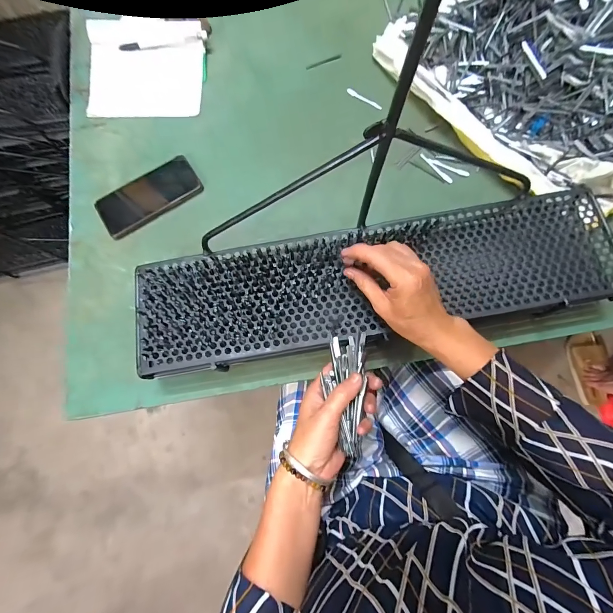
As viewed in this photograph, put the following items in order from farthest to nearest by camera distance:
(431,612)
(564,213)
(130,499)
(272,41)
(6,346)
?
(6,346) → (130,499) → (272,41) → (564,213) → (431,612)

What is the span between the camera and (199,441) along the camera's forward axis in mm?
980

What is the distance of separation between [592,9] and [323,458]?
0.772 m

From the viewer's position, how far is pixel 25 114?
0.812 m

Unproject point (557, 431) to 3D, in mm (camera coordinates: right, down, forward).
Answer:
(221, 110, 276)

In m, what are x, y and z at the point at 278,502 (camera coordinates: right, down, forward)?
(-0.027, 0.190, 0.304)

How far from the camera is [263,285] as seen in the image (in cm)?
39.0

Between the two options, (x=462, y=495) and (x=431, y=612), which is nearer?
(x=431, y=612)

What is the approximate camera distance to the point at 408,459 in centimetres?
40.8

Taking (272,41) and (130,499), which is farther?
(130,499)

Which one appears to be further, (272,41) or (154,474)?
(154,474)

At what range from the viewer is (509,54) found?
0.512 m

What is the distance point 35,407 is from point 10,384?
10.9 centimetres

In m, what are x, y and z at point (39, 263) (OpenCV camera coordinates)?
(-0.960, -0.153, 1.127)

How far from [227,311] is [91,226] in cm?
29.9

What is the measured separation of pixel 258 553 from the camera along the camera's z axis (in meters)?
0.295

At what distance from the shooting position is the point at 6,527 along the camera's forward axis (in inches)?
37.73

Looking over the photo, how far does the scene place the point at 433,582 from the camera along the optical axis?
23.8cm

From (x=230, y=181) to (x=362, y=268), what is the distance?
29.8 cm

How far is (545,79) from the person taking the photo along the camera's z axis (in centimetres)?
49.8

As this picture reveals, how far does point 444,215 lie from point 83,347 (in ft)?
1.710

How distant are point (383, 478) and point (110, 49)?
827 mm

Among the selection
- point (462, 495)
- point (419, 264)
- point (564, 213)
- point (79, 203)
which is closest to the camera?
point (419, 264)
